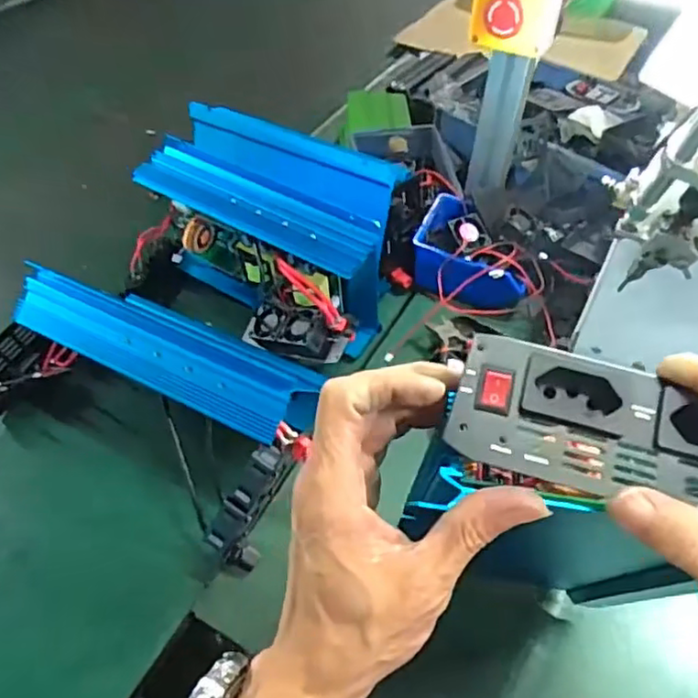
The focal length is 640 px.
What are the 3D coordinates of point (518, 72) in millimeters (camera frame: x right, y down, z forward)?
(175, -286, 664)

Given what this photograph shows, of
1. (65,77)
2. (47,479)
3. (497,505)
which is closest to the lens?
(497,505)

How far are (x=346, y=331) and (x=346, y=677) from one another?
39.3 centimetres

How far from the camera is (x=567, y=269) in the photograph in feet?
2.34

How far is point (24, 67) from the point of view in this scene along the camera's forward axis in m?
1.45

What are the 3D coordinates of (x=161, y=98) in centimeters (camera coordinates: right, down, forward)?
(-50.9, -68.1, 174.5)

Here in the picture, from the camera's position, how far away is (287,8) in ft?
6.28

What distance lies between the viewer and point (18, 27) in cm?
146.3

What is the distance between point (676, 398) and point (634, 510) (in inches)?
2.13

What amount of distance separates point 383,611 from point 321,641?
0.03 meters

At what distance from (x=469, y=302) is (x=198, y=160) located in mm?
331

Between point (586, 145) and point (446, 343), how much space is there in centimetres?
36.3

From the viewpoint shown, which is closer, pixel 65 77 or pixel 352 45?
pixel 65 77

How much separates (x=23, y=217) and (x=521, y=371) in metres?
1.31

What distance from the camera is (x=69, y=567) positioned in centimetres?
51.7

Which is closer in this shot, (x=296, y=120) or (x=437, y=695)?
(x=437, y=695)

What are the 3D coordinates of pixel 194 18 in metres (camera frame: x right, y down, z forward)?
(-0.428, -0.916, 1.779)

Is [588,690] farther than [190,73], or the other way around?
[190,73]

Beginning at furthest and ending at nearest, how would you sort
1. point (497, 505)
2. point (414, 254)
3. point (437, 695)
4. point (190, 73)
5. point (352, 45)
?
1. point (352, 45)
2. point (190, 73)
3. point (414, 254)
4. point (437, 695)
5. point (497, 505)

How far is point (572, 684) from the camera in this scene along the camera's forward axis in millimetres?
476

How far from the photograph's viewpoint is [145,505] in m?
0.56

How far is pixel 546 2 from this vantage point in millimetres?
562

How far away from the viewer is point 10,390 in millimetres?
609
